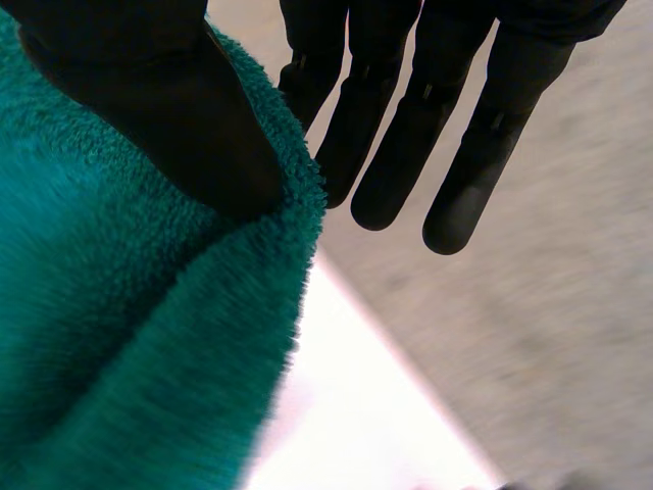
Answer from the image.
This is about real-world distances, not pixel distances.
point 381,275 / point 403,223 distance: 3.6 in.
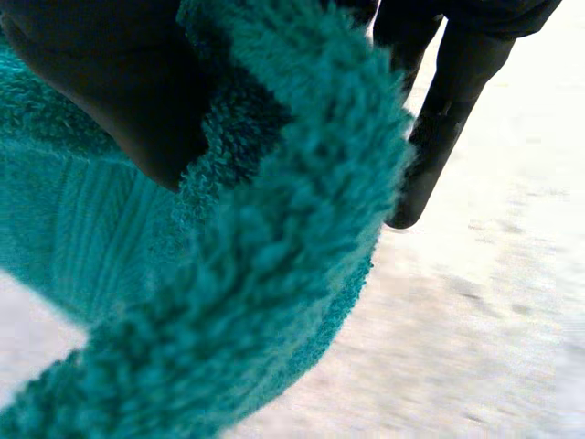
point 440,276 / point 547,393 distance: 7.1 in.
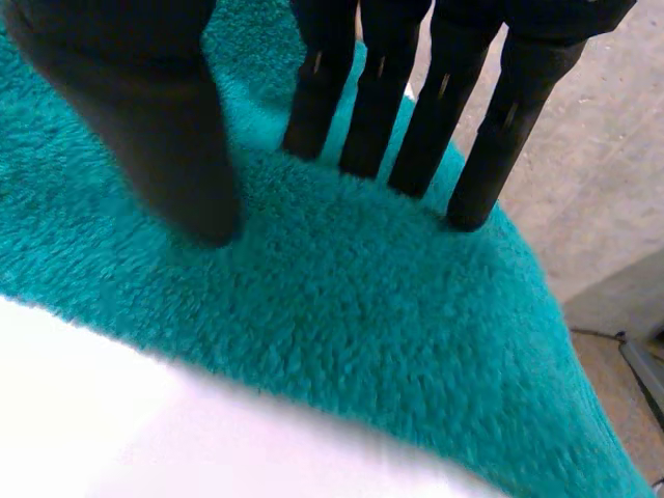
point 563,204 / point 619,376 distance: 23.5 in.
